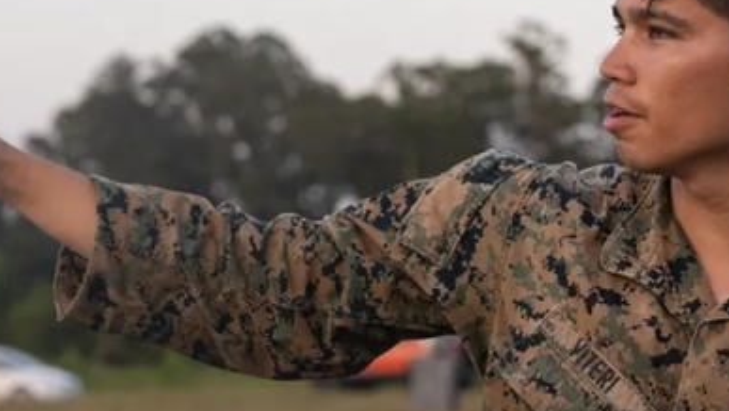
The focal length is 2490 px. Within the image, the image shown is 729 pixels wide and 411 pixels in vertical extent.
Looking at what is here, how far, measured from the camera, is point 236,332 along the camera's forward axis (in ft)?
10.5

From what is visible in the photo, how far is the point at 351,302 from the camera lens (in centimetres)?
317

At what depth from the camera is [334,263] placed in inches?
125

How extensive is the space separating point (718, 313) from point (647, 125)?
0.26 m

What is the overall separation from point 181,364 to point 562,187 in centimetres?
5601

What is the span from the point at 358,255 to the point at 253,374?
8.4 inches

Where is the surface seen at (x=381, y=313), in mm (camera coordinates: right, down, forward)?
(22, 139, 3197)

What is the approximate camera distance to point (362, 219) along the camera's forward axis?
10.5ft

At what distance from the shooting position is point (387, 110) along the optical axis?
2597 inches

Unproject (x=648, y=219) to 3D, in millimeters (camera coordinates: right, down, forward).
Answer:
(361, 18, 3157)

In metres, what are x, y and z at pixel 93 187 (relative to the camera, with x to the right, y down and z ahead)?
(-0.34, -0.02, 3.17)

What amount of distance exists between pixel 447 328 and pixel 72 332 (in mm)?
60308

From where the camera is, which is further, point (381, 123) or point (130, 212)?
point (381, 123)

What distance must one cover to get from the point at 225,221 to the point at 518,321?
0.40 m

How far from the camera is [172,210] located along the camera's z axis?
3178mm

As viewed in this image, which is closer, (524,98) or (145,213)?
(145,213)

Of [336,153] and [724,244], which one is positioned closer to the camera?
[724,244]

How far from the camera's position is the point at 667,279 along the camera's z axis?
3092 mm

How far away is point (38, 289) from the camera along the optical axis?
200 feet

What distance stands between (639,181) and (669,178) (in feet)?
0.14

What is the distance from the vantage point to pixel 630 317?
10.2 feet
